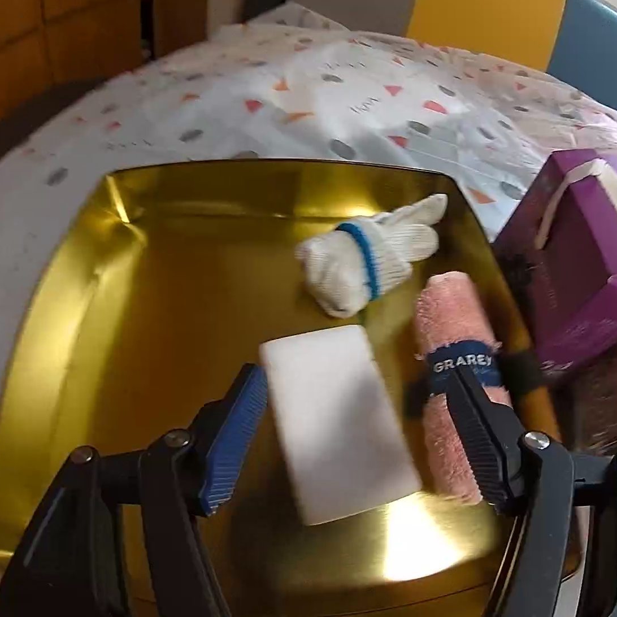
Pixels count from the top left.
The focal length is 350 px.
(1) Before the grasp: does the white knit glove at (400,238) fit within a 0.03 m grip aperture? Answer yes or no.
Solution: No
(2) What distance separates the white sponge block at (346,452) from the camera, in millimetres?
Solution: The camera is 142 mm from the white sponge block at (346,452).
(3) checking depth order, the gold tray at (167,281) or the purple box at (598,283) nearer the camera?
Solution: Looks like the purple box.
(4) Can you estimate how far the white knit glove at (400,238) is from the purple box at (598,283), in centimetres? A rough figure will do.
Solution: 12 cm or so.
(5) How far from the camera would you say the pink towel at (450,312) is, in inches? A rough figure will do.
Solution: Close to 7 in.
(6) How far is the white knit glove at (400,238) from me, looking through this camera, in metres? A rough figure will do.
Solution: The camera is 0.22 m from the white knit glove at (400,238).
